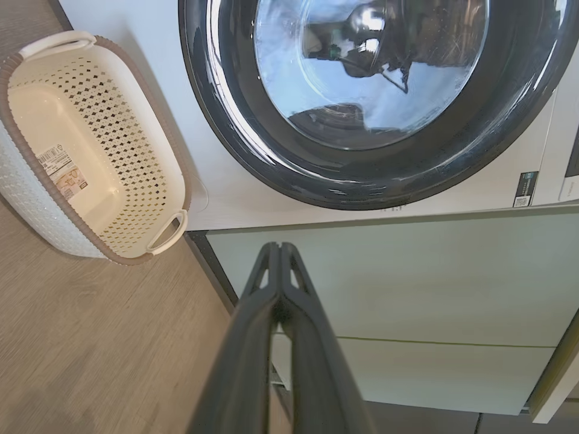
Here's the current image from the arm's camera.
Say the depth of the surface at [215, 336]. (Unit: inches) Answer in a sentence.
I'd estimate 33.3 inches.
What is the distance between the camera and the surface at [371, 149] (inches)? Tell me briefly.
Depth: 18.1 inches.
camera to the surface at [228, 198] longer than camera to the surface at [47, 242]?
yes
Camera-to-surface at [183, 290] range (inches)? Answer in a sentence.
I'd say 28.5 inches.
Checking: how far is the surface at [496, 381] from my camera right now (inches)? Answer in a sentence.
The surface at [496, 381] sits about 32.3 inches away.
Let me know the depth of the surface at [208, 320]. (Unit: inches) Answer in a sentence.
I'd say 32.2 inches.
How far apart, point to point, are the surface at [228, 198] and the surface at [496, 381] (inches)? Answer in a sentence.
They're about 34.5 inches apart.
